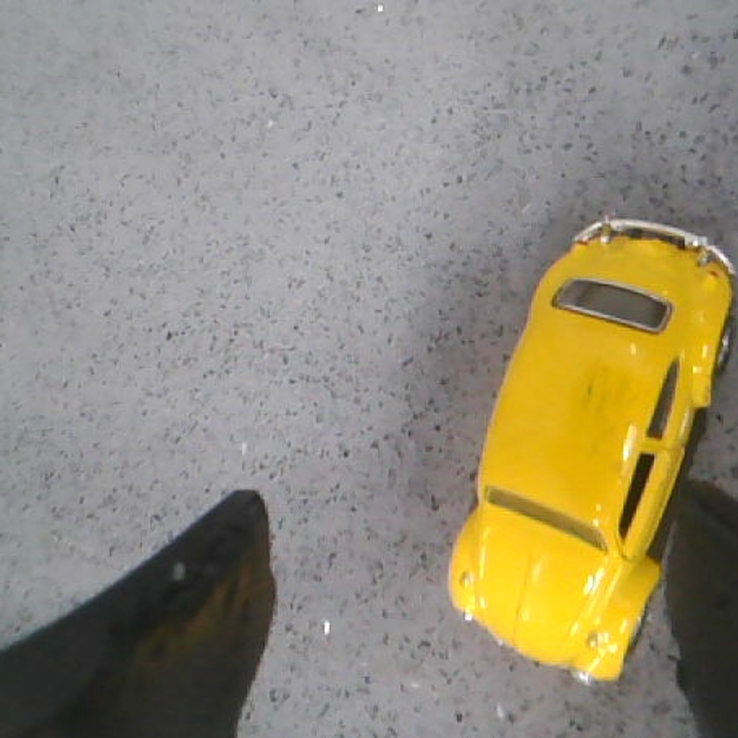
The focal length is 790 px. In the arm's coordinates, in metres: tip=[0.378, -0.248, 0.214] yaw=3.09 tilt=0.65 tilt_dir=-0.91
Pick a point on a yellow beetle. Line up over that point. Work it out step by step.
Yellow beetle: at (620, 351)
Spot straight below the gripper: (584, 542)
Error right in the picture ≈ 0.009 m
Error up in the picture ≈ 0.042 m
Picture right, in the arm's axes = (cos(yaw), sin(yaw)) = (cos(3.09), sin(3.09)) = (-0.999, 0.052)
Picture up, in the arm's axes = (-sin(yaw), cos(yaw)) = (-0.052, -0.999)
Move = error right · picture right + error up · picture up = 0.009 · (-0.999, 0.052) + 0.042 · (-0.052, -0.999) = (-0.011, -0.041) m
New position = tip + move = (0.378, -0.248) + (-0.011, -0.041) = (0.367, -0.289) m
Length of the move = √((-0.011)² + (-0.041)²) = 0.042 m
Lined up before the move (within 0.02 m)? 0.042 ≥ 0.02, so no
